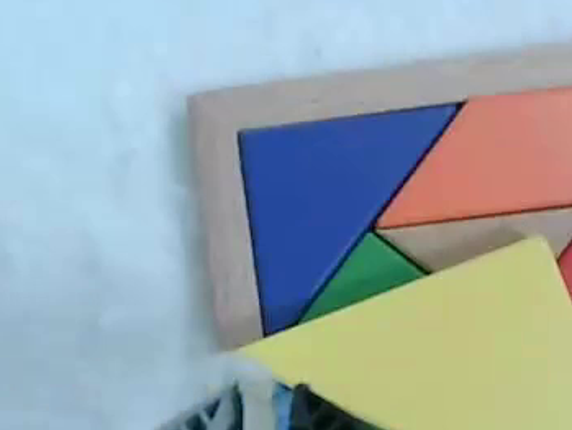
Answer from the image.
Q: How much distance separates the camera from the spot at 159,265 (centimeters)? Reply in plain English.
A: The distance between the lens and the spot at 159,265 is 15.2 centimeters.
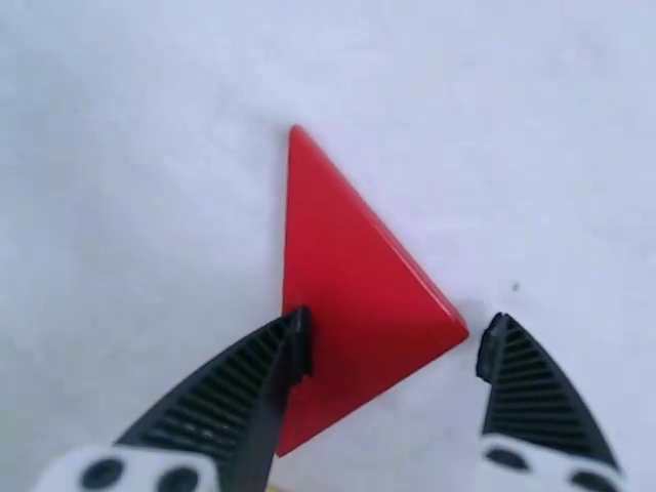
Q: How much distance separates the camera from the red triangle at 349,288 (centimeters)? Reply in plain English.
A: The distance between the lens and the red triangle at 349,288 is 12.1 centimeters.
